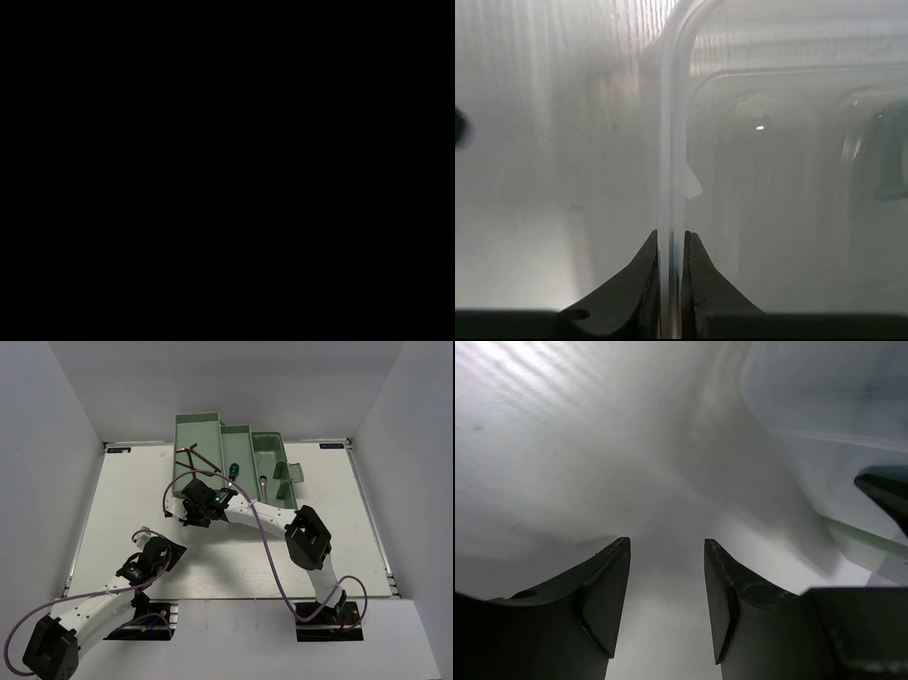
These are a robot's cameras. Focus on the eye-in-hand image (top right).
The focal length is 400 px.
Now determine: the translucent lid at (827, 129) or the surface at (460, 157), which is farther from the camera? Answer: The translucent lid at (827, 129)
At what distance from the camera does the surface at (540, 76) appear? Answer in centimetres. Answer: 20 centimetres
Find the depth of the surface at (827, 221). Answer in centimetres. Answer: 28 centimetres
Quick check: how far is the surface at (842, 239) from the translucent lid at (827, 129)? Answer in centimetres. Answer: 9 centimetres
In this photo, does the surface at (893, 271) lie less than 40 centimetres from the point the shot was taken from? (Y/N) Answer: Y
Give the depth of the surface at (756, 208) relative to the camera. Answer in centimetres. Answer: 27 centimetres
